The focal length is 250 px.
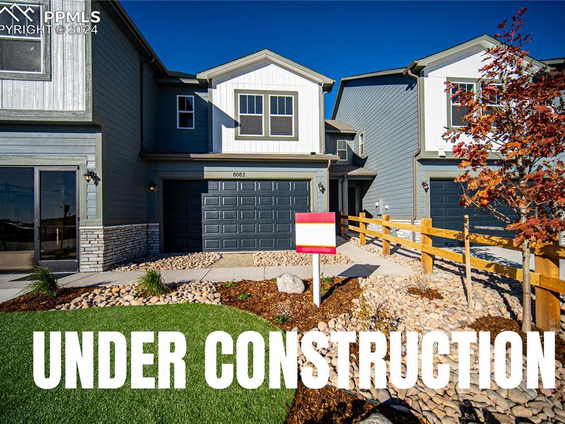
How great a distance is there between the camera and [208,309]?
3984 millimetres

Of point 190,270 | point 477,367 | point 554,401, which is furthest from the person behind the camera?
point 190,270

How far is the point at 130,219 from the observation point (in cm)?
774

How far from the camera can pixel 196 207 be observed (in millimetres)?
8875

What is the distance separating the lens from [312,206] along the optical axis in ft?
29.5

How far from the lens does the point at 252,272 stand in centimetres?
603

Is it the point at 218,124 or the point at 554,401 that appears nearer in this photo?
the point at 554,401

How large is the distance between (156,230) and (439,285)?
8.29 meters

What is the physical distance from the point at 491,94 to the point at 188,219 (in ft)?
27.9

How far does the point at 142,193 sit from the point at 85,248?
8.10 feet

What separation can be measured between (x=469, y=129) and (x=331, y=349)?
330cm

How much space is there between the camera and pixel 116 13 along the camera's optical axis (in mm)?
7053

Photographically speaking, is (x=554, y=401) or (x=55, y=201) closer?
(x=554, y=401)

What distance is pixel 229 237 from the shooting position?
882cm

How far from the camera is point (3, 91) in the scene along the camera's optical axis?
6.41 m

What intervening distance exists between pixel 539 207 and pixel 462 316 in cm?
180

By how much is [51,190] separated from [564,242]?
17.2 m

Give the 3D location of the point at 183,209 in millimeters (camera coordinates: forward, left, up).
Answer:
(8889, 3441, 83)

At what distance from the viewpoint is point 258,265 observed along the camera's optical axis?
6.79 m

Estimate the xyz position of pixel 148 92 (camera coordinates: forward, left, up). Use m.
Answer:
(9.31, 4.82, 4.35)

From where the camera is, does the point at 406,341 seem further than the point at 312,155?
No

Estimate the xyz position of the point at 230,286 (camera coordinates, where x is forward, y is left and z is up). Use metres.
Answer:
(5.02, 1.02, -1.47)

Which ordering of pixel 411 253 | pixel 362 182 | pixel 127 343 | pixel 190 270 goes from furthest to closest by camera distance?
1. pixel 362 182
2. pixel 411 253
3. pixel 190 270
4. pixel 127 343
